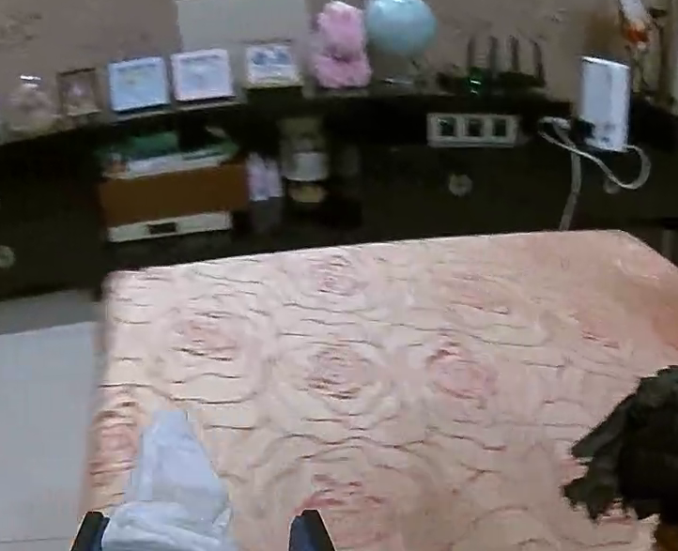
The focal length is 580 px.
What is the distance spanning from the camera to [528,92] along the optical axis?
4.728ft

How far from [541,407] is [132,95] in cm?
115.3

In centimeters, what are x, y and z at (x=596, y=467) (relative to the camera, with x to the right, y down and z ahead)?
(10.8, 7.0, 21.1)

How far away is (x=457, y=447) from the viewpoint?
1.201 feet

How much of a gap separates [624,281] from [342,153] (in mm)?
931

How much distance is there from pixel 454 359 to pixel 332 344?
0.099 meters

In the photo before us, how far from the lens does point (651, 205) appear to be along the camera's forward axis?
1538 millimetres

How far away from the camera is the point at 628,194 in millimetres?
1503

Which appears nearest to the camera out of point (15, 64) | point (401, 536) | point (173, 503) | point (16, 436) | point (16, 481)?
point (173, 503)

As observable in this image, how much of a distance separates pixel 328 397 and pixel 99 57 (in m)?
1.471

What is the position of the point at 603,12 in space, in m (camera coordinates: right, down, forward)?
(1.004, -0.980, 1.814)

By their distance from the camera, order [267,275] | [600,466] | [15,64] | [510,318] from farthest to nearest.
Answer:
[15,64]
[267,275]
[510,318]
[600,466]

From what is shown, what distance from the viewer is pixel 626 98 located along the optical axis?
4.630 ft

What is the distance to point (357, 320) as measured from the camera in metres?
0.505

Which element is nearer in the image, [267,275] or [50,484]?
[267,275]

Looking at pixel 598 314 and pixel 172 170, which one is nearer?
pixel 598 314

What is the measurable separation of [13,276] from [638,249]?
1.298 m

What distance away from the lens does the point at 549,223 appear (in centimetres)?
150.3

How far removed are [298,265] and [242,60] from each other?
88.6cm

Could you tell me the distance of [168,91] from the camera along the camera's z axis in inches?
49.88

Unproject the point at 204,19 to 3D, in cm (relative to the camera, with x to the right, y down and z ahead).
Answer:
(-33.8, -74.8, 152.7)

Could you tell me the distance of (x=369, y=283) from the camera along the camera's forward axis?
0.567m

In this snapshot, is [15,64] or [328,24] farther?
[15,64]
